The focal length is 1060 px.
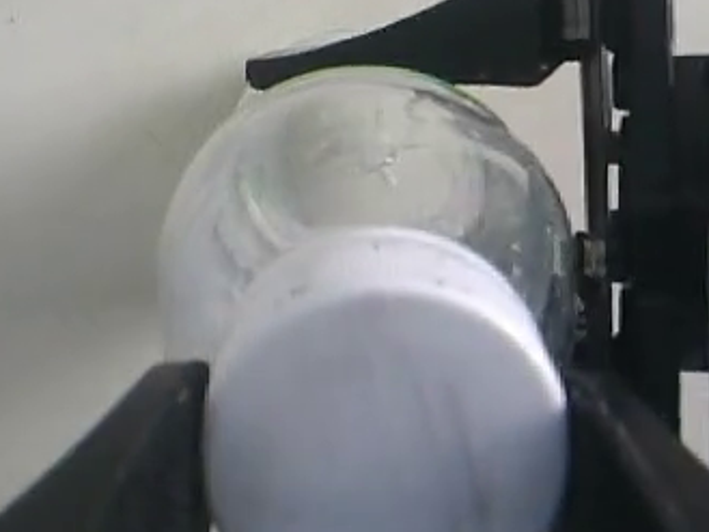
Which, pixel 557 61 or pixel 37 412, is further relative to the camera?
pixel 37 412

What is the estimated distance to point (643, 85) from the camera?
184 mm

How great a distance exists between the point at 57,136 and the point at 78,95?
0.01 m

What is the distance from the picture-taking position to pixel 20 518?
0.08 metres

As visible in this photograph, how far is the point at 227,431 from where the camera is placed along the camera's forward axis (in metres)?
0.10

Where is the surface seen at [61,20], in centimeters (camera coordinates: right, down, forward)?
(-8.2, -6.9, 29.4)

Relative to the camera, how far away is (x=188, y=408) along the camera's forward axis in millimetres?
106

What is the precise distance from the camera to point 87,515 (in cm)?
8.4

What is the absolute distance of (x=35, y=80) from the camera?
0.967ft

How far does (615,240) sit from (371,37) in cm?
6.4

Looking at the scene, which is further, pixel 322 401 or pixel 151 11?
pixel 151 11

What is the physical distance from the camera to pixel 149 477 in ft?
0.31

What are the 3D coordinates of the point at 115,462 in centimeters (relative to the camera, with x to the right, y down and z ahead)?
(-2.0, 1.6, 9.2)

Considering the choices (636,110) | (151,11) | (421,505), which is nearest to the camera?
(421,505)

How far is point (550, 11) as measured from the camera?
0.628ft

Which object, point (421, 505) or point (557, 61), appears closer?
point (421, 505)

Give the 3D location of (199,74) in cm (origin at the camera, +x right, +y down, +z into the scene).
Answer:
(-4.6, -5.7, 31.0)

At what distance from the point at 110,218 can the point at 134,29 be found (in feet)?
0.18

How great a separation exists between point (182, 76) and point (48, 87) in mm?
37

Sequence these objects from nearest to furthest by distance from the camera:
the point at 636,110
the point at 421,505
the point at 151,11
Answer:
the point at 421,505 → the point at 636,110 → the point at 151,11

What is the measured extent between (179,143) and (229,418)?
0.22 metres

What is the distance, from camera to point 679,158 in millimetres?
182
